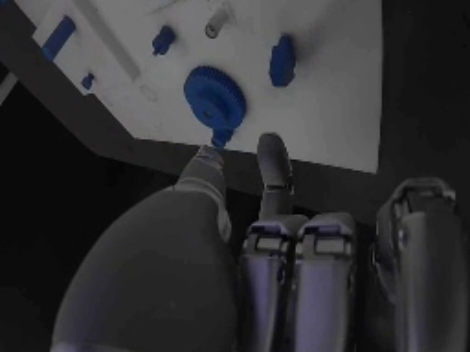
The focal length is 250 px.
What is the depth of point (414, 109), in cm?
13.8
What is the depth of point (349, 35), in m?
0.12
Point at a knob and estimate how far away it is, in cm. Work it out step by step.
Location: (213, 98)
Edge pixels: (197, 116), (239, 87)
Size in the image = √((239 - 197)² + (116 - 87)²) = 51 px
True size ≈ 4.6 cm
Depth = focal length · true size / size in the image = 250 · 4.6 / 51 = 22.5 cm
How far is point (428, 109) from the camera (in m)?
0.13
